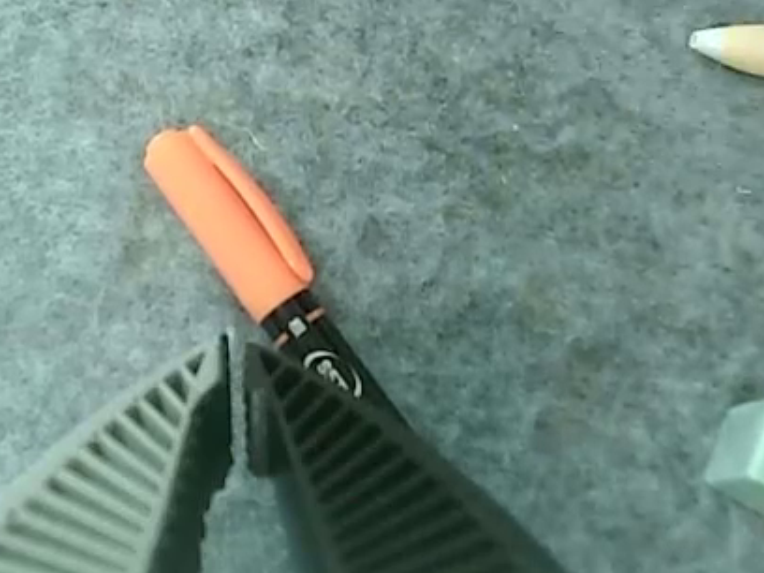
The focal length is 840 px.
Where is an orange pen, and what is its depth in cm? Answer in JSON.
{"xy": [236, 223], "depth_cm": 15.3}
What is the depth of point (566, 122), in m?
0.180
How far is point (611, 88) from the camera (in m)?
0.184
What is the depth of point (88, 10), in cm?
18.1
